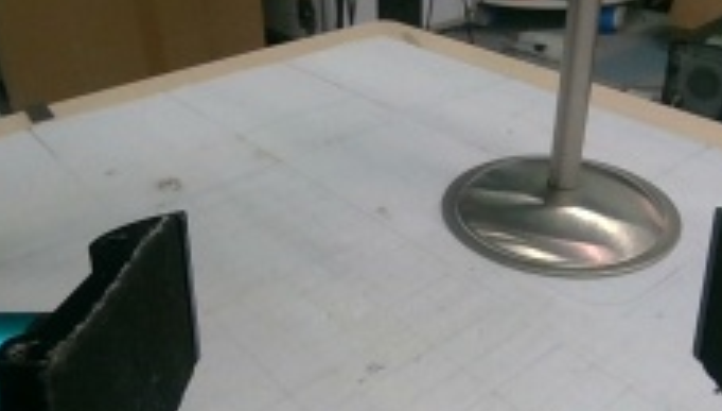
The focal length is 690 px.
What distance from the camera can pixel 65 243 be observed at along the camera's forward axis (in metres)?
0.432

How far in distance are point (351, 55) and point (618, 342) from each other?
0.469 meters

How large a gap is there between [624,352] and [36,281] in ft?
1.054

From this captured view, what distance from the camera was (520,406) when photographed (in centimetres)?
30.1

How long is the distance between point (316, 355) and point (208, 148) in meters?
0.258

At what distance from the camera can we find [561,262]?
38.5 cm

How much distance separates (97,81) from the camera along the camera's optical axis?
1831 mm

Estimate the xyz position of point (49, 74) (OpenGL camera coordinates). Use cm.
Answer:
(-77.4, 32.4, -174.1)

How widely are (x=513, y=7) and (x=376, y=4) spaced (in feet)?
5.290

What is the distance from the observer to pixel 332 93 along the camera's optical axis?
63.2cm

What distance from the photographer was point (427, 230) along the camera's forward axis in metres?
0.428

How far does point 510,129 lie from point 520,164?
78 mm

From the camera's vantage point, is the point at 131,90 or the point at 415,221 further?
the point at 131,90

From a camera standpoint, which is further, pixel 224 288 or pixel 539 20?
pixel 539 20

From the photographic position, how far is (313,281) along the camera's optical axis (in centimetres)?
38.6

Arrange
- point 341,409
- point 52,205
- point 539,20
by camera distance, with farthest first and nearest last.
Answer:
point 539,20, point 52,205, point 341,409

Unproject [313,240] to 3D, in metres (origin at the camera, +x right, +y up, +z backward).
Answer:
(-0.029, -0.021, -0.423)

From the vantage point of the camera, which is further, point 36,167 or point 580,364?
point 36,167

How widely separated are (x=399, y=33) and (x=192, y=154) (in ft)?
1.261

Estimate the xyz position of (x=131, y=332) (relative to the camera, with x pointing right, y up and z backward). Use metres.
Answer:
(-0.026, -0.015, -0.080)

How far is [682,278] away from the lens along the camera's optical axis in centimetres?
37.5

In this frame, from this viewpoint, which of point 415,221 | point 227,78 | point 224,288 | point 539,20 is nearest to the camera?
point 224,288

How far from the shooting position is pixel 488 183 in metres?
0.461
